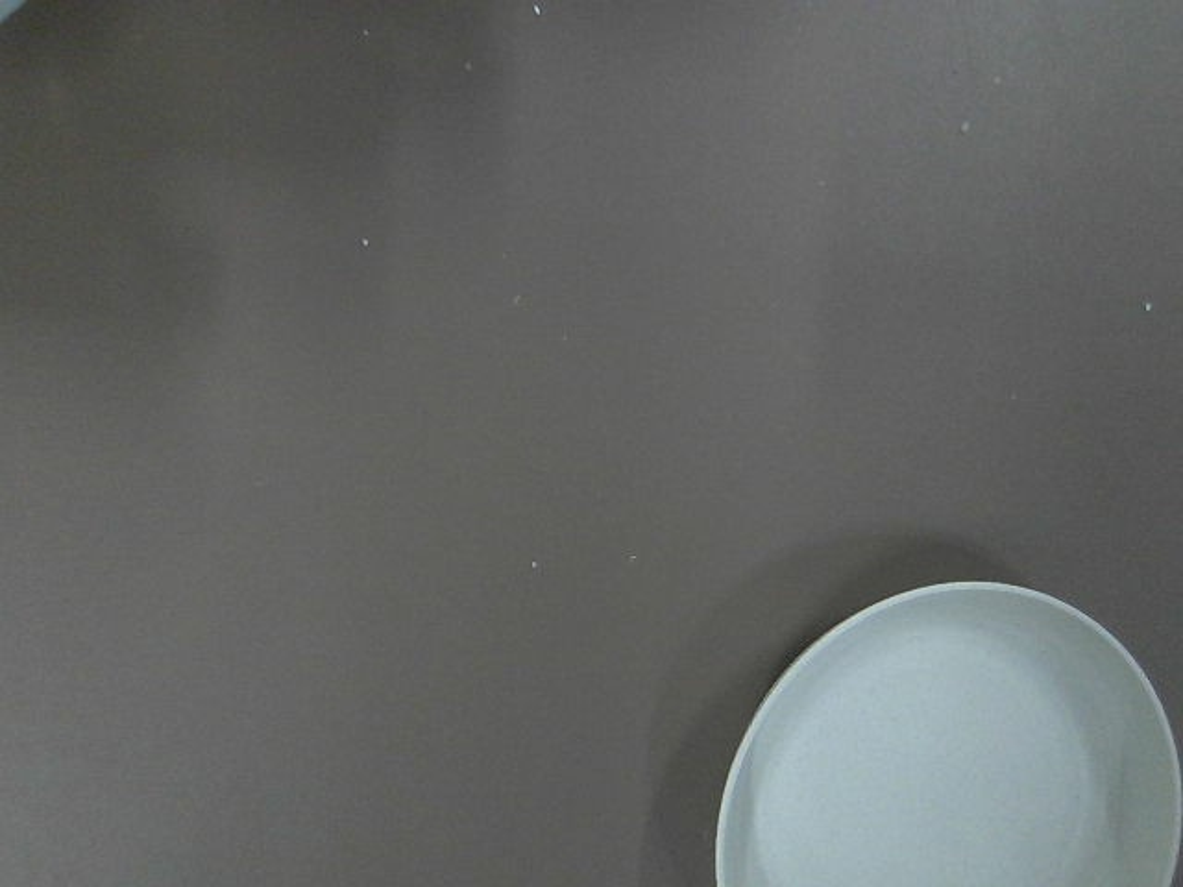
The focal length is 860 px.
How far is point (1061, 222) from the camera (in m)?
0.362
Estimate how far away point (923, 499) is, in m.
0.356
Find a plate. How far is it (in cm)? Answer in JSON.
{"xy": [967, 738], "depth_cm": 36.1}
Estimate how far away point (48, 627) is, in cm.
30.4
